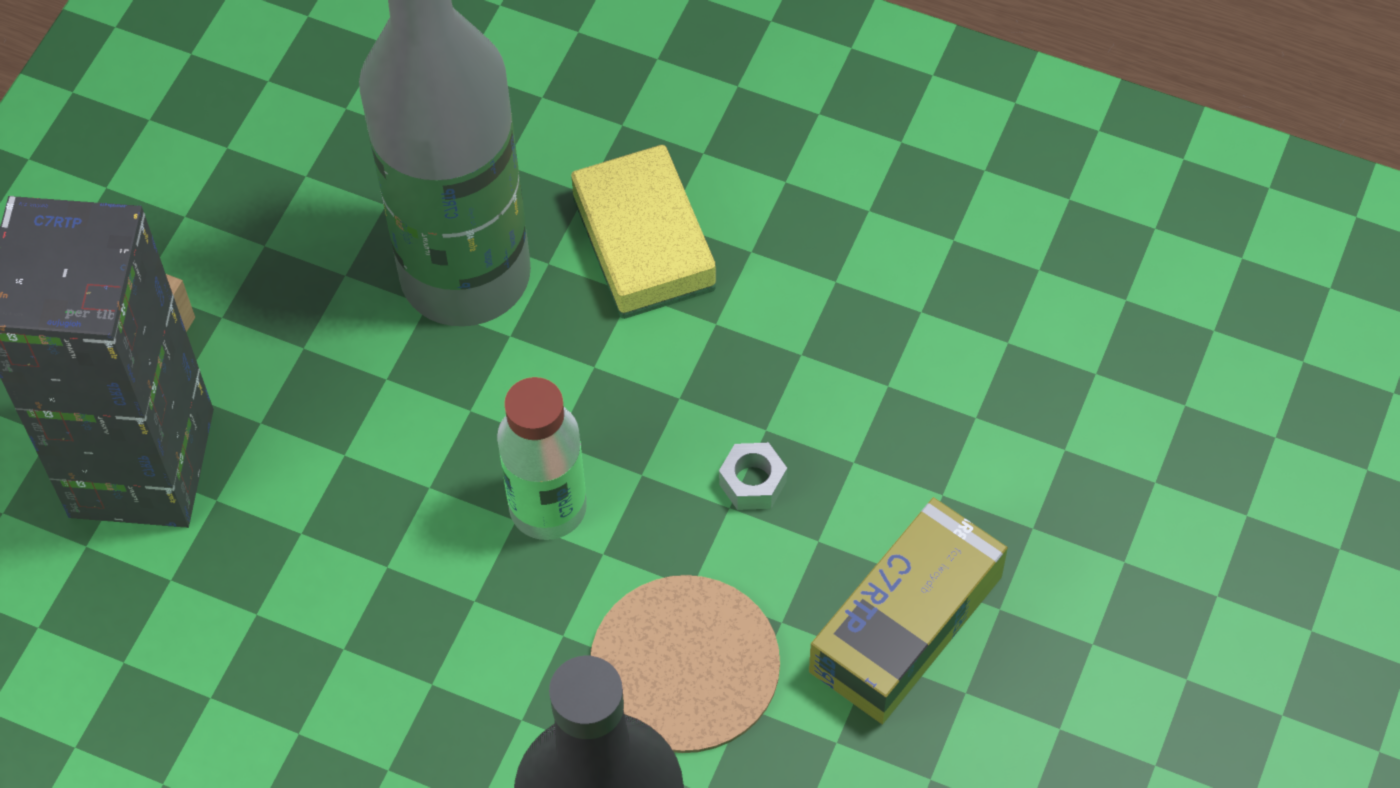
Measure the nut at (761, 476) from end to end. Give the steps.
True span ≈ 3.6 cm
Edge pixels: (719, 476), (786, 476)
Apparent span = 786 − 719 = 67 px
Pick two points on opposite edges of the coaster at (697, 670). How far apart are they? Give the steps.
True span ≈ 9.9 cm
Edge pixels: (648, 583), (736, 738)
Apparent span = √((736 − 648)² + (738 − 583)²) = 178 px
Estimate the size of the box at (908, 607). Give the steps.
True span ≈ 11.4 cm
Edge pixels: (839, 693), (975, 525)
Apparent span = √((975 − 839)² + (693 − 525)²) = 216 px
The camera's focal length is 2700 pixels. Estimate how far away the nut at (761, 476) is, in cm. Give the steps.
Depth = focal length × true span / apparent span = 2700 × 3.6 / 67 = 145.1 cm
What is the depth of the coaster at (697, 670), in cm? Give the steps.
Depth = focal length × true span / apparent span = 2700 × 9.9 / 178 = 150.2 cm
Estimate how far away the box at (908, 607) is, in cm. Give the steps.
Depth = focal length × true span / apparent span = 2700 × 11.4 / 216 = 142.5 cm
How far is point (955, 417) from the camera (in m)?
1.502
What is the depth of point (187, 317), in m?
1.529
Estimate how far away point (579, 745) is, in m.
1.117
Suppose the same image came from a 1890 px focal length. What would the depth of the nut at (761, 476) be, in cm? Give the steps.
Depth = focal length × true span / apparent span = 1890 × 3.6 / 67 = 101.6 cm
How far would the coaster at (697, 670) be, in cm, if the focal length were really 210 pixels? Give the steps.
Depth = focal length × true span / apparent span = 210 × 9.9 / 178 = 11.7 cm
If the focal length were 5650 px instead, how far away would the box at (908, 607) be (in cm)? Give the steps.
Depth = focal length × true span / apparent span = 5650 × 11.4 / 216 = 298.2 cm
